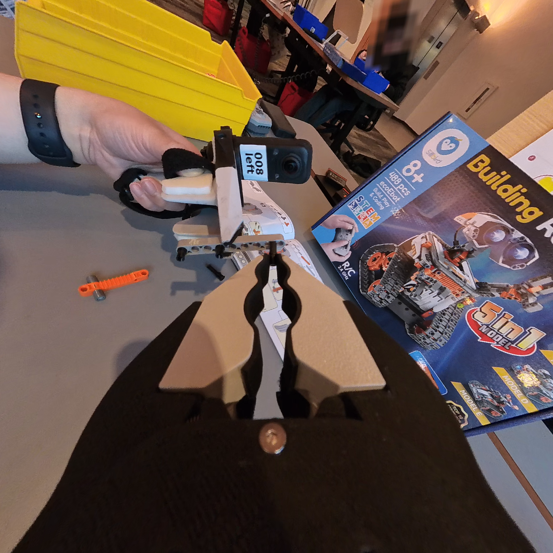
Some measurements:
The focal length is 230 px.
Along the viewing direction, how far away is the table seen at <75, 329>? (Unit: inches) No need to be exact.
It's about 7 inches away.
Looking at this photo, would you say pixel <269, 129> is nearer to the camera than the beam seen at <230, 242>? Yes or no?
no
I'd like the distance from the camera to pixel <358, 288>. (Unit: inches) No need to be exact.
It's roughly 13 inches from the lens.
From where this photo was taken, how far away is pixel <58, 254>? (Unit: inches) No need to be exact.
8 inches.
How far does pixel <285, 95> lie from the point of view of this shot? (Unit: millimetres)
2565 millimetres.
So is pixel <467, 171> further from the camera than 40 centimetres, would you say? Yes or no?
no
